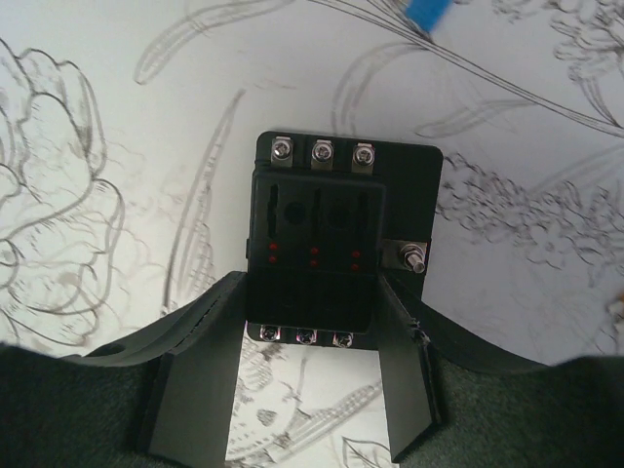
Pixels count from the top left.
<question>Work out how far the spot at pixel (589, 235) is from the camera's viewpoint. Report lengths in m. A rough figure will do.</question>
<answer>0.16 m</answer>
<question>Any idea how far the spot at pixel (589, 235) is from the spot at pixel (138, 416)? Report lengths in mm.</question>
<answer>177 mm</answer>
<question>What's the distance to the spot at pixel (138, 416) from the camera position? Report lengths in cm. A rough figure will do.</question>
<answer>6 cm</answer>
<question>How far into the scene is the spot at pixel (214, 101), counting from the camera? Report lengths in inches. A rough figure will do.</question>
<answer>6 in</answer>
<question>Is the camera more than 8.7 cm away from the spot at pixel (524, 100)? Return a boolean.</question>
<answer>true</answer>
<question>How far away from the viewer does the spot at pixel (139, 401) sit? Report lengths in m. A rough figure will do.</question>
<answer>0.06 m</answer>
